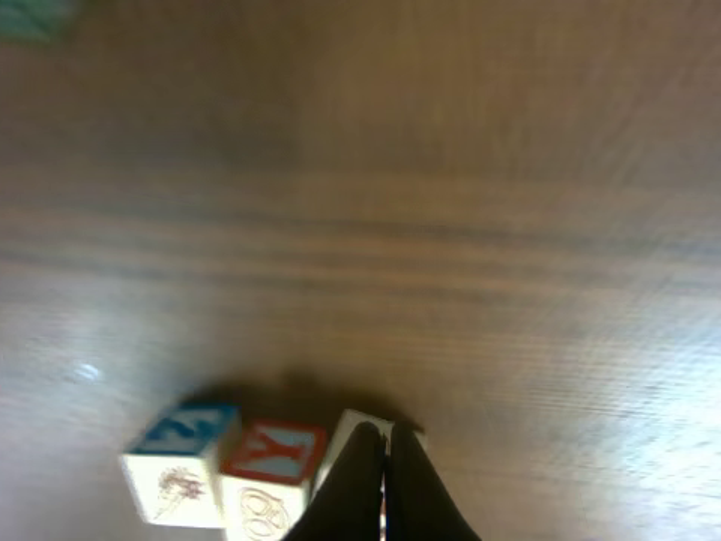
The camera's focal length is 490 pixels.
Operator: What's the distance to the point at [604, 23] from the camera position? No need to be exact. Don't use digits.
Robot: One hundred twenty-five millimetres.
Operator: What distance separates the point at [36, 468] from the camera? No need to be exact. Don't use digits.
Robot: Two hundred thirty-two millimetres.
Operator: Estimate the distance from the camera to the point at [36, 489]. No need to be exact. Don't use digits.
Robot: Two hundred thirty-seven millimetres.
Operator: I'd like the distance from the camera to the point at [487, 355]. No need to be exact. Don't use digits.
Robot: One hundred sixty-four millimetres.
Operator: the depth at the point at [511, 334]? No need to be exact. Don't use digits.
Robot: One hundred fifty-nine millimetres.
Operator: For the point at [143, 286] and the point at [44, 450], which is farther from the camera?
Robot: The point at [44, 450].
